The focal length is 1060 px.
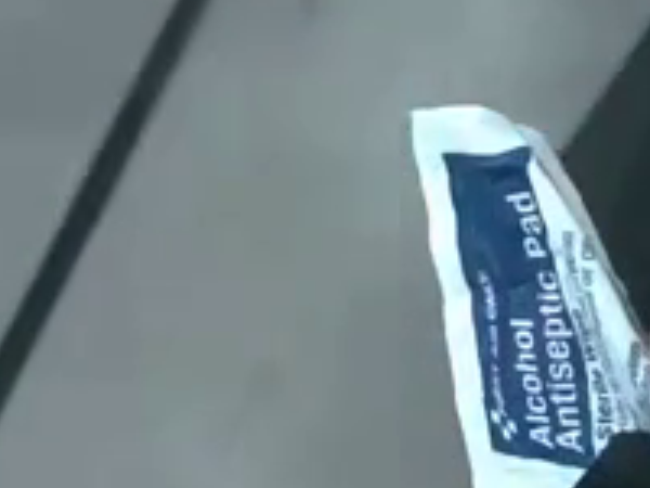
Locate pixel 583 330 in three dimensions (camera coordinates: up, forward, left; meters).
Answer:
(-0.010, 0.123, -0.031)

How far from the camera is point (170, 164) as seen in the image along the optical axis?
5.054 ft

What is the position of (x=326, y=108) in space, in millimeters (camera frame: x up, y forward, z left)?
(174, 1413, -10)

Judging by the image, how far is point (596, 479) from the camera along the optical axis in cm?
8.9

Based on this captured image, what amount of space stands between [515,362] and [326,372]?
3.853 ft

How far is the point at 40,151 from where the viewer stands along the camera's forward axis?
169.7cm

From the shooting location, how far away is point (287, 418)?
4.281 ft

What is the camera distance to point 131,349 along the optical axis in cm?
148.0

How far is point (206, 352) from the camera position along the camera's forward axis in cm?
140.8

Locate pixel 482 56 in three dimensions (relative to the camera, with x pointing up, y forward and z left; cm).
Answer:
(22.9, 129.5, -19.6)

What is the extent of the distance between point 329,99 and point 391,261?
256mm

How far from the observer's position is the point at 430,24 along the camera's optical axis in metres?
1.35

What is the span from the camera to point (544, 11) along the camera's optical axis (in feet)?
4.14

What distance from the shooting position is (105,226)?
5.160 ft

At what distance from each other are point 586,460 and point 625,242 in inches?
20.72

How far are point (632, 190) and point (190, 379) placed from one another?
88.0cm
